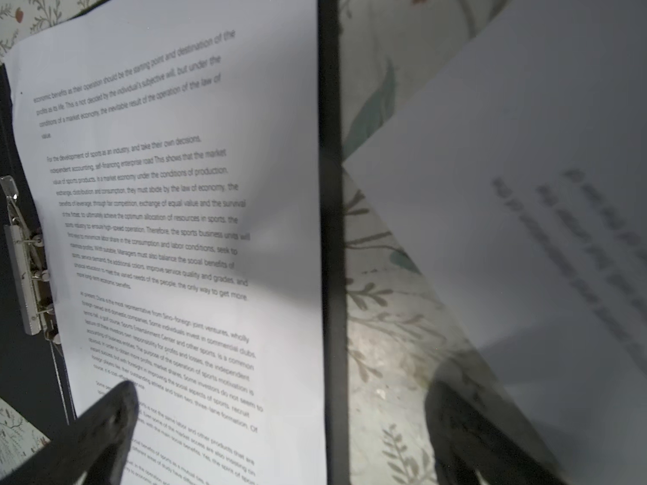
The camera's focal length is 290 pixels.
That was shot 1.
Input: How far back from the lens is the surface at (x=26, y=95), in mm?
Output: 150
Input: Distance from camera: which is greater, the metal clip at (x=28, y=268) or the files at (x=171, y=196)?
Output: metal clip
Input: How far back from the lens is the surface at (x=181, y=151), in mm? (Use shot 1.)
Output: 119
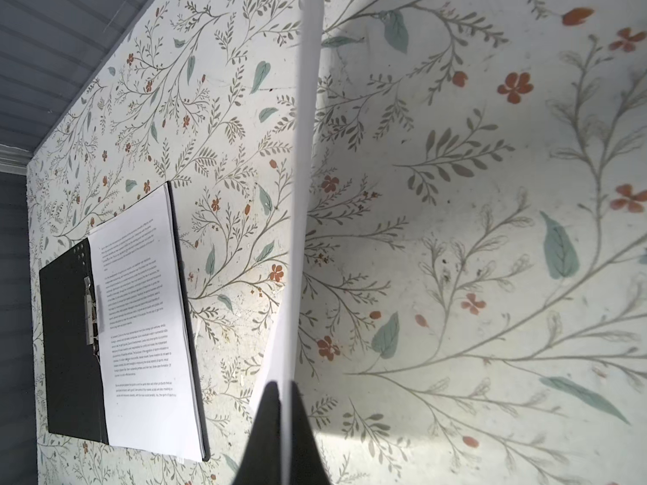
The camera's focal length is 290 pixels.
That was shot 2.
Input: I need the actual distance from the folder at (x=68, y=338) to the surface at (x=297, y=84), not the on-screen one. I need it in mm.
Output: 571
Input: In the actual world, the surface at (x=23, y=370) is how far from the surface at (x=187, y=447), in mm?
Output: 590
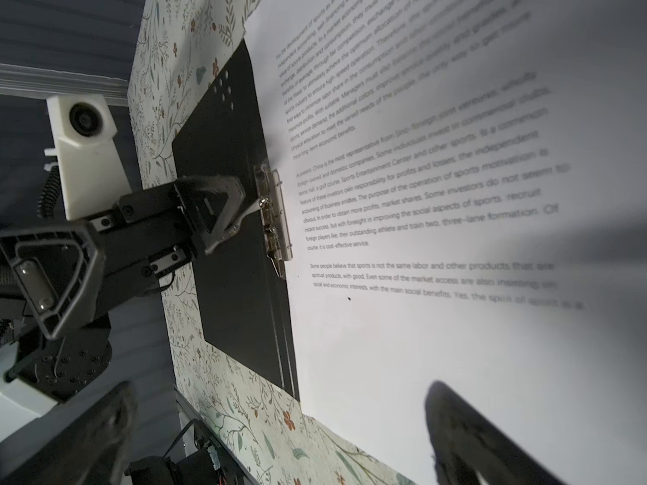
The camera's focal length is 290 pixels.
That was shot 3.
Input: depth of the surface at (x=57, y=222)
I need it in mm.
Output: 126
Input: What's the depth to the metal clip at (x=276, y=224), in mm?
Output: 249
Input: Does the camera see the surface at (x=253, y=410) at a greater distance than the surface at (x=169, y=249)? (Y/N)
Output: Y
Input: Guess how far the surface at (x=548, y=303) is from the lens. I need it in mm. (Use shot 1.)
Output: 86
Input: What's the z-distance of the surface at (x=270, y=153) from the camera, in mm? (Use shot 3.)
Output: 242
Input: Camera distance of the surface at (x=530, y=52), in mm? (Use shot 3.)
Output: 114
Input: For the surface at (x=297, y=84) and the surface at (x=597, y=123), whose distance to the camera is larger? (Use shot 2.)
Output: surface at (x=297, y=84)
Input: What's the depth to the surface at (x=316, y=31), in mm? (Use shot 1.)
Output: 92
